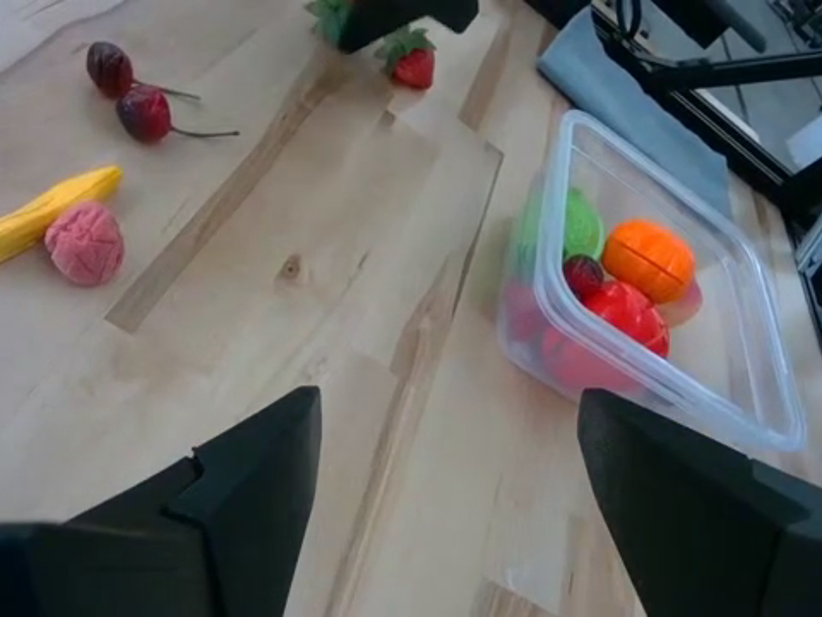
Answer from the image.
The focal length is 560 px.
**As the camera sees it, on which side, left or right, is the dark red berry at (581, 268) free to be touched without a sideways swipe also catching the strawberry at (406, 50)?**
Right

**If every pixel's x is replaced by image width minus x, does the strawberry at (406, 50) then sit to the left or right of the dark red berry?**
Right

